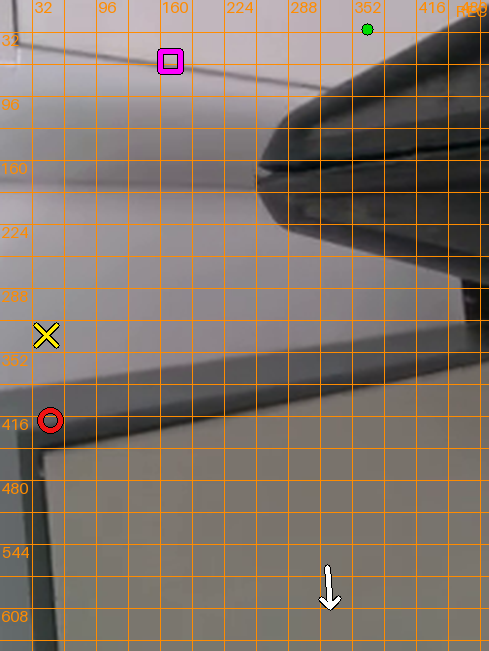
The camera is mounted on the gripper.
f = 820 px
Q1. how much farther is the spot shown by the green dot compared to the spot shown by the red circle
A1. Depth difference is 13.5 cm.

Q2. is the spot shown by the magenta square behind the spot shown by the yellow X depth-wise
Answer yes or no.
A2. no

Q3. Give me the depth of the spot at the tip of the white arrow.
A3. Estimated at 52.0 cm.

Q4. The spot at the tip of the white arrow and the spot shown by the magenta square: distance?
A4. I get 34.3 cm.

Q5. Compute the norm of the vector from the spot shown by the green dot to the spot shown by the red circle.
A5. I get 34.9 cm.

